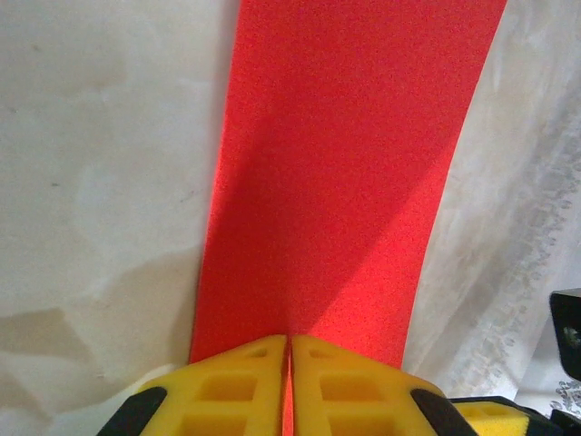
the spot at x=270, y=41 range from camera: 6.4 cm
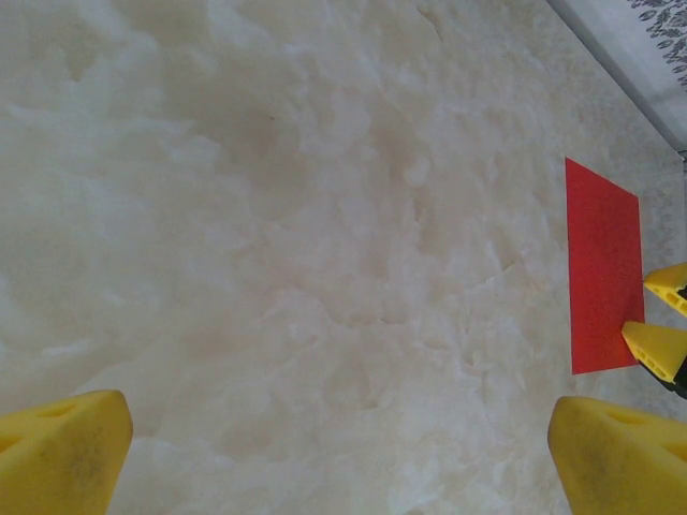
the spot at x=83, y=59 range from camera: 14.7 cm
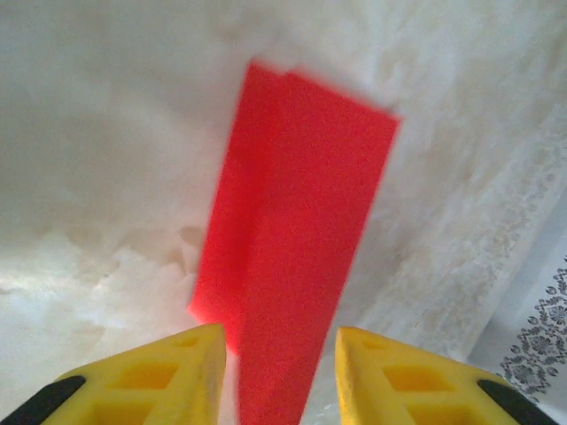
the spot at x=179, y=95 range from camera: 10.7 cm
